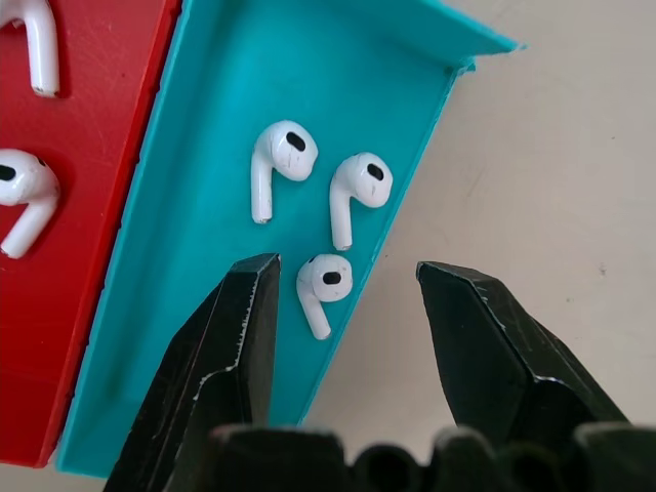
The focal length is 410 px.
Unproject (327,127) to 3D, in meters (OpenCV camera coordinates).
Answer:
(0.001, -0.035, 0.121)

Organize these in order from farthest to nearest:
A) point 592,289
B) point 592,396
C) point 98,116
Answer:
point 592,289 → point 98,116 → point 592,396

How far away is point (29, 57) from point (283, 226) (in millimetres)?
80

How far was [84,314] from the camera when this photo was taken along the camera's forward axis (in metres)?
0.10

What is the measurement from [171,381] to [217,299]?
0.057 ft

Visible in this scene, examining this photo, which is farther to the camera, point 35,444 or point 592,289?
point 592,289

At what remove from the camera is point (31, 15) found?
10.1 cm

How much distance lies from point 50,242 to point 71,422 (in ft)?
0.17

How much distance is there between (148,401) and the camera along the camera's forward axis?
5.9cm

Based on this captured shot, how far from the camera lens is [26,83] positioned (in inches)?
4.22

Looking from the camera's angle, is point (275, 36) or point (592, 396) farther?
point (275, 36)

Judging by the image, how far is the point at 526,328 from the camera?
0.227 feet

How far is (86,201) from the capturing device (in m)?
0.12

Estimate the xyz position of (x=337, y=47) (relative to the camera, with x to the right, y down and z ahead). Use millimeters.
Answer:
(4, -57, 115)

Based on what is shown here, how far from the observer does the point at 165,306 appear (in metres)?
0.13

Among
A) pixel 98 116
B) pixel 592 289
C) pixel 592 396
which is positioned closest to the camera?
pixel 592 396

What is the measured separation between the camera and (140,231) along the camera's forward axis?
0.350ft

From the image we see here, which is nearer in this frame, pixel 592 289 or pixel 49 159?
pixel 49 159

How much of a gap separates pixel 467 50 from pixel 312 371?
10.9 centimetres

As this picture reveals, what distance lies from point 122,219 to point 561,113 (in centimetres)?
13.6

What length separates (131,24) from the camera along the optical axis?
0.11 metres

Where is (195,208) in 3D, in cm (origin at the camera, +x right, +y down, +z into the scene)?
(-3.9, -1.1, 12.4)

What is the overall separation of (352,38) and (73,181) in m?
0.09
